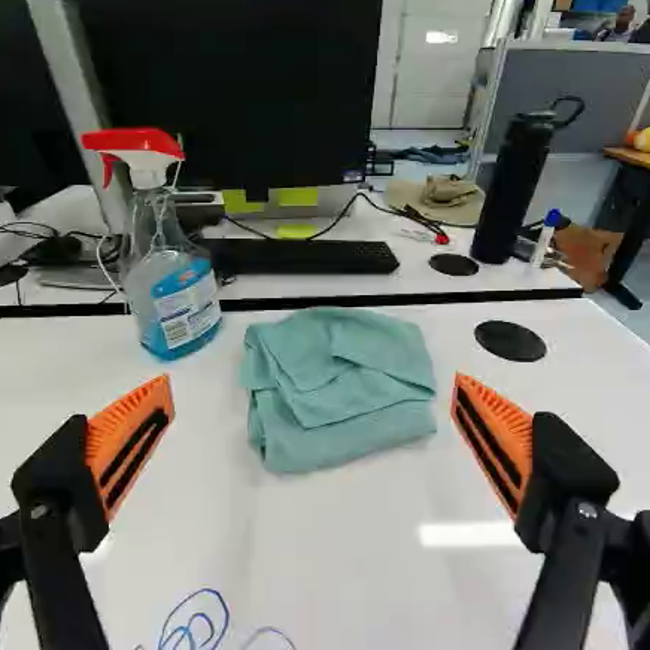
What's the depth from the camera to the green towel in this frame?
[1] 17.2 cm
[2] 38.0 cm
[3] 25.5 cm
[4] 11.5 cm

2

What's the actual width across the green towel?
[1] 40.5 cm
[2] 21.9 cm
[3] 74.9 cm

2

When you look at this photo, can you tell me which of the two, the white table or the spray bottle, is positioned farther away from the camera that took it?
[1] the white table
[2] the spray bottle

2

